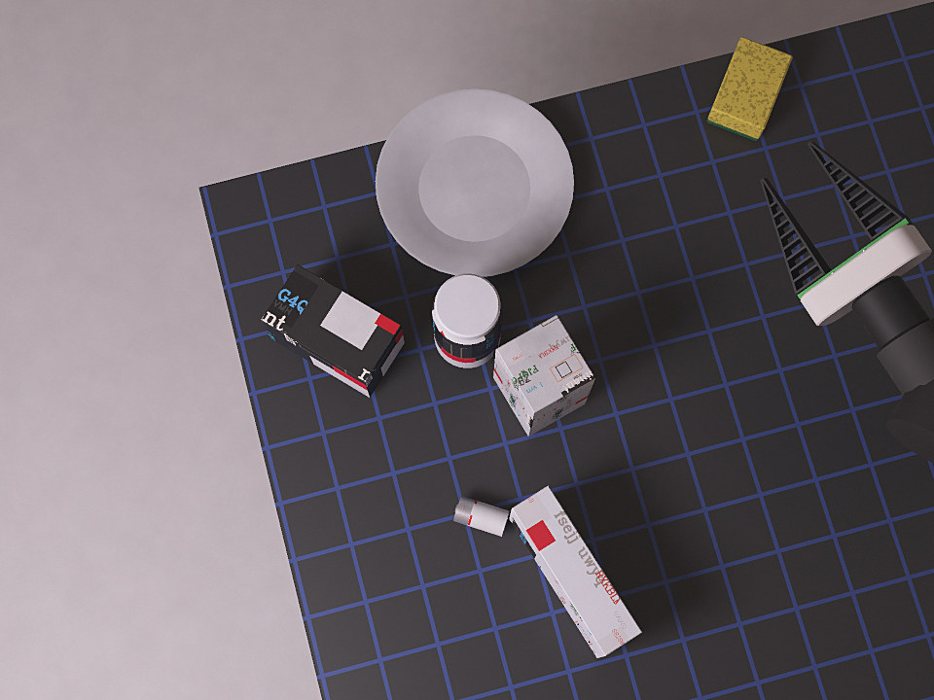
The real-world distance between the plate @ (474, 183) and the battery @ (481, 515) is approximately 35 cm.
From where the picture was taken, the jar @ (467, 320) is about 137 cm away.
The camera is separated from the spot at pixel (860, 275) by 128 cm.
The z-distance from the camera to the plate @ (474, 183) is 153 cm.
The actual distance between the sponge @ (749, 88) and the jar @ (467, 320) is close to 41 cm.
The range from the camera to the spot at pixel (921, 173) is 154 cm.
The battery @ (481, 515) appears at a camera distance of 143 cm.
